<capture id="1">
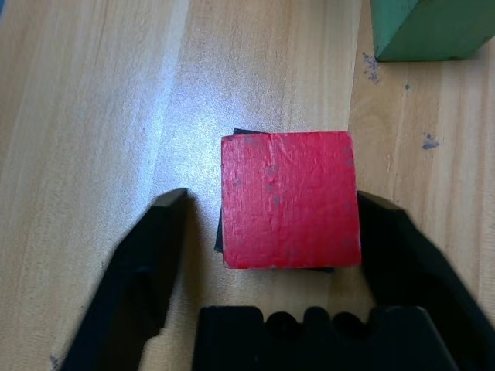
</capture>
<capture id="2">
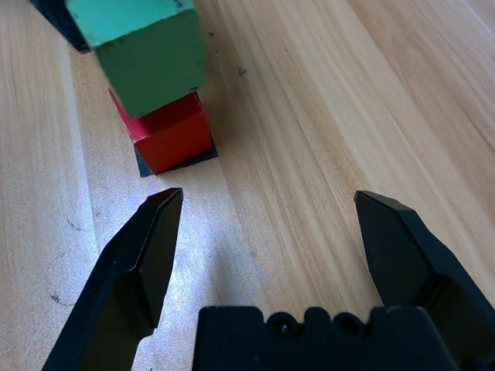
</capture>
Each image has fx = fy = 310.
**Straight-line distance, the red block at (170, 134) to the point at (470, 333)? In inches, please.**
5.5

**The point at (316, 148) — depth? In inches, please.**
7.5

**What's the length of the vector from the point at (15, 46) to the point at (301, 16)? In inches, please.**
8.5

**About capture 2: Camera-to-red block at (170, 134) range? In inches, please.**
6.2

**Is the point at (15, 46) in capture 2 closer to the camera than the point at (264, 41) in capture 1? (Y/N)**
N

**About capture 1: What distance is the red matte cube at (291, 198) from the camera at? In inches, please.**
3.4

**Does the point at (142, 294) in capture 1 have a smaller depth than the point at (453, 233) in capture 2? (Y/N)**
Y

